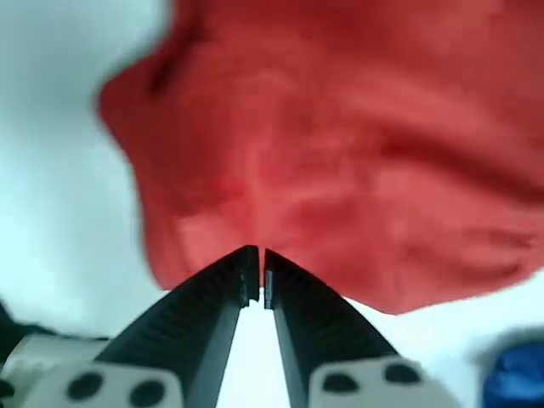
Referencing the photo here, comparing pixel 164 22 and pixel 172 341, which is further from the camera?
pixel 164 22

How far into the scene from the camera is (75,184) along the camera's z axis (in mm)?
174

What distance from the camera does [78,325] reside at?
8.41 inches

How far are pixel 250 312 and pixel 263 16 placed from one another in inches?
5.60

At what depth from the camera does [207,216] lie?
173 mm

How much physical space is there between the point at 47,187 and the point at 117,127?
0.157 ft

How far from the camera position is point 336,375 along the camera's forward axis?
7.7cm

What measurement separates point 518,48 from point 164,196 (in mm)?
151

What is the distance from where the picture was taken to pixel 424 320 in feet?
0.662

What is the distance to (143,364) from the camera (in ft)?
0.263

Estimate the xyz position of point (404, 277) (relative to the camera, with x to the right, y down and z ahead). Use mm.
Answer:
(59, 35, 182)

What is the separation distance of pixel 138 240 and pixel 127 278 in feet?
0.082

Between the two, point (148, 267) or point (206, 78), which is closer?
point (206, 78)

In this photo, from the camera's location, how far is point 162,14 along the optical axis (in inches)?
5.52

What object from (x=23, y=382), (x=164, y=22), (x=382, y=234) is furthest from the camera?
(x=23, y=382)

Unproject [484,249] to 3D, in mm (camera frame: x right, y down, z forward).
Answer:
(94, 21, 176)

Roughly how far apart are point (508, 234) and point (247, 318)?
0.133 m

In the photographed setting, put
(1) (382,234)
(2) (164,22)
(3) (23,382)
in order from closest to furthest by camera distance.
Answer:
(2) (164,22), (1) (382,234), (3) (23,382)

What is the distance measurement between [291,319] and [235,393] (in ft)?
0.536

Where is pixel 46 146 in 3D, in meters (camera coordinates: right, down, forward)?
(-0.101, -0.025, 0.166)

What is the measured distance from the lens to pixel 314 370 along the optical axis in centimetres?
8.0

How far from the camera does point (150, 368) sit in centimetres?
8.0

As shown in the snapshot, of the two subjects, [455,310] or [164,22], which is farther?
[455,310]
